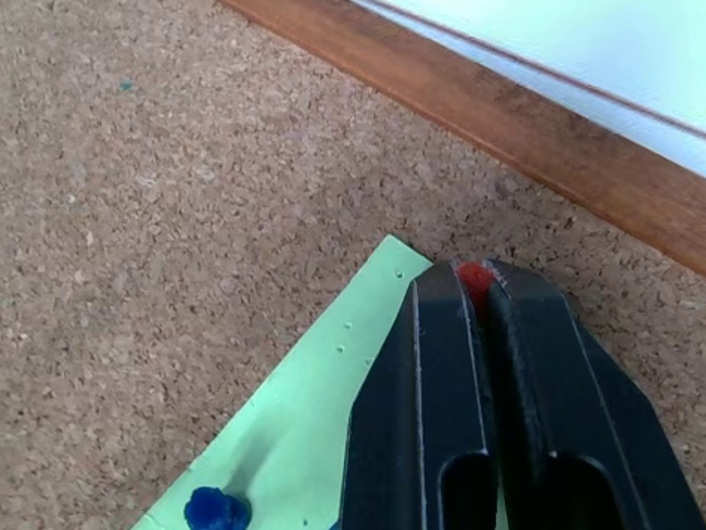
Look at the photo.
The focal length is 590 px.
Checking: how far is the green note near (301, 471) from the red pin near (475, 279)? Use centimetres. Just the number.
4.2
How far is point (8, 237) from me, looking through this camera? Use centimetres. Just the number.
12.7
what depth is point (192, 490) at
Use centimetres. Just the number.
9.7
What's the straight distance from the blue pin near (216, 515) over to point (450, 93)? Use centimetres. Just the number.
9.3
